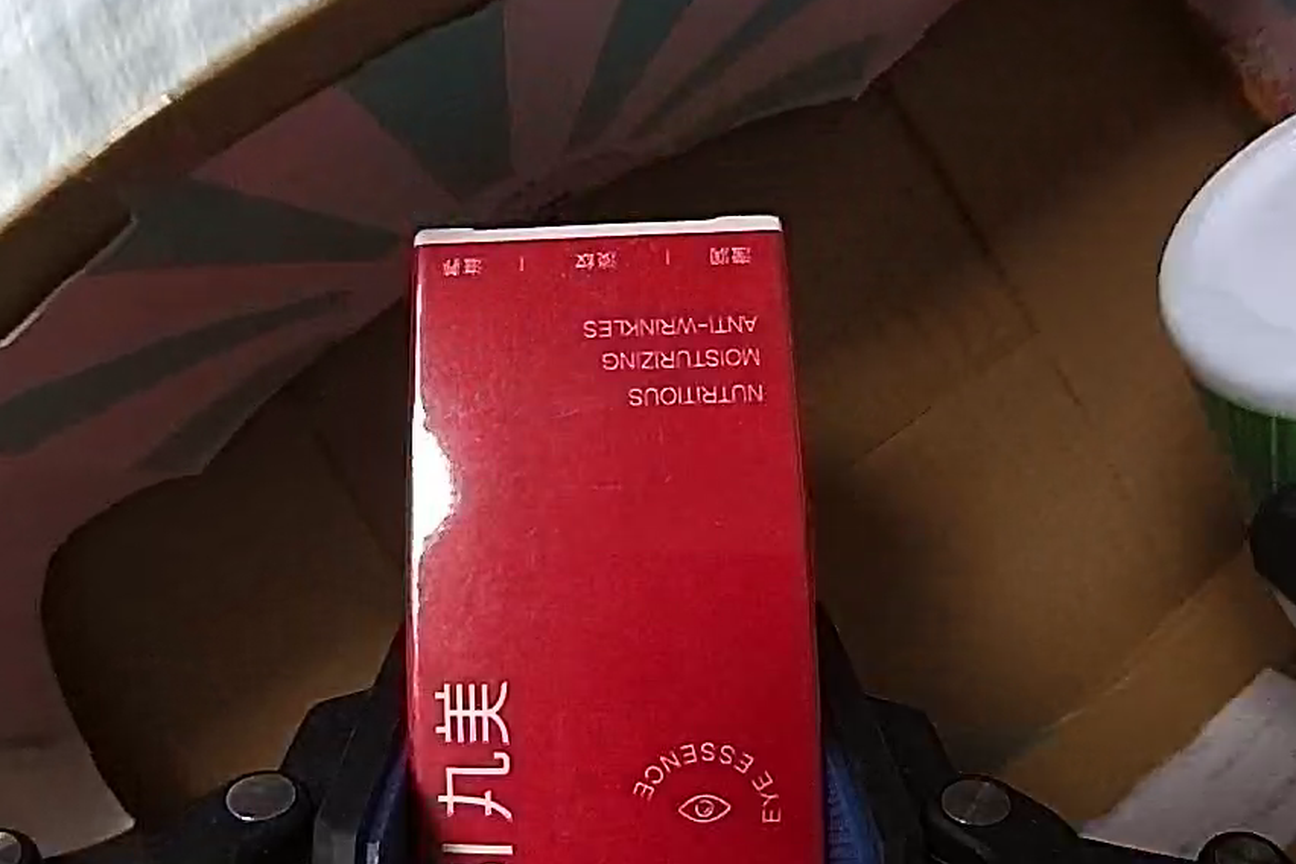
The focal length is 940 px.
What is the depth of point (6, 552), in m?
0.143
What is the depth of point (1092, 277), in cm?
18.4
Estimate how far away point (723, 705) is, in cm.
8.4
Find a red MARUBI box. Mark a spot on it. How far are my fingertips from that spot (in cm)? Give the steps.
Where the fingertips would meet: at (622, 632), depth ≈ 13.1 cm
Red MARUBI box: at (616, 758), depth ≈ 8.3 cm
Ahead = object depth - fingertip depth = 8.3 - 13.1 = -4.8 cm
Right of the fingertips ≈ 0.0 cm
Down from the fingertips ≈ 0.0 cm
Straight-line distance = √(ahead² + right² + down²) = √((-4.8)² + 0.0² + 0.0²) = 4.8 cm
